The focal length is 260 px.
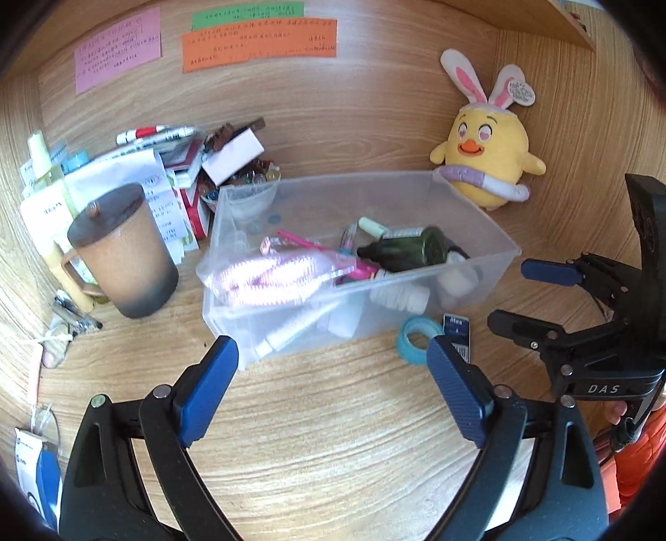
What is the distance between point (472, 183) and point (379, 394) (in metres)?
0.305

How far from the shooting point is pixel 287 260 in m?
0.135

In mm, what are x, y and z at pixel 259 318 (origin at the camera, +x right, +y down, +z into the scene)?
(-43, 29, 146)

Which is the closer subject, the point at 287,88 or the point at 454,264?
the point at 454,264

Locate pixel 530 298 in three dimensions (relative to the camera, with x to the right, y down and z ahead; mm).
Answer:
(238, 35, 241)

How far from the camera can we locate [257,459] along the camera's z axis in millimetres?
135

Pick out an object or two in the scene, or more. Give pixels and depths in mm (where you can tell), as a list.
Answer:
- pink zip bag (271, 279): 133 mm
- clear plastic bin (478, 207)
- yellow plush chick (487, 153): 297 mm
- dark green bottle (411, 247): 202 mm
- blue tape roll (416, 337): 210 mm
- brown lidded mug (124, 249): 161 mm

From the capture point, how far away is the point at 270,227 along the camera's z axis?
11.96 inches

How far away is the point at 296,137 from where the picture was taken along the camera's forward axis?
1.109 ft

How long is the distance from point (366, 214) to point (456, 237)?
11.6 centimetres

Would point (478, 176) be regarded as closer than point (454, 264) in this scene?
No

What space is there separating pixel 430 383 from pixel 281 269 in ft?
0.481

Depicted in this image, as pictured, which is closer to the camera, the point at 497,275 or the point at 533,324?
the point at 533,324

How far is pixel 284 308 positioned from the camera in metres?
0.141

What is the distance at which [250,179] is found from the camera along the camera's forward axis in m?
0.291

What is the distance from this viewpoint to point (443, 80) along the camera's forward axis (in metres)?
0.320

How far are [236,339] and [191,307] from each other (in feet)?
0.344

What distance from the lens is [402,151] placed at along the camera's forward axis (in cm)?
40.6
